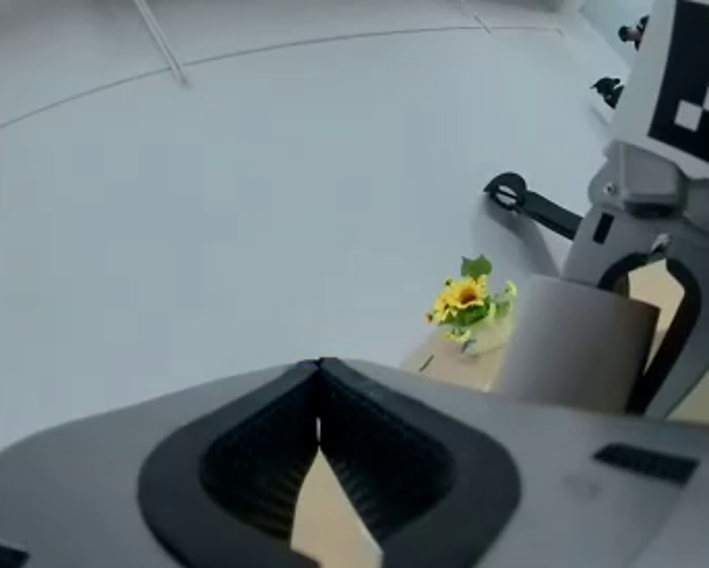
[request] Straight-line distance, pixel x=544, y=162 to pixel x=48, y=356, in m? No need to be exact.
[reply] about 2.31 metres
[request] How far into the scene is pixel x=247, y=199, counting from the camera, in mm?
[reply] about 873 millimetres
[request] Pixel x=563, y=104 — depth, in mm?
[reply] about 2025 millimetres
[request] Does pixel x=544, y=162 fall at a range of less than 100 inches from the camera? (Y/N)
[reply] Y
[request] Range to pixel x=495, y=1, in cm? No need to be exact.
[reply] about 228 centimetres
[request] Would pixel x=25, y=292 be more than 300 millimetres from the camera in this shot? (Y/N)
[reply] Y
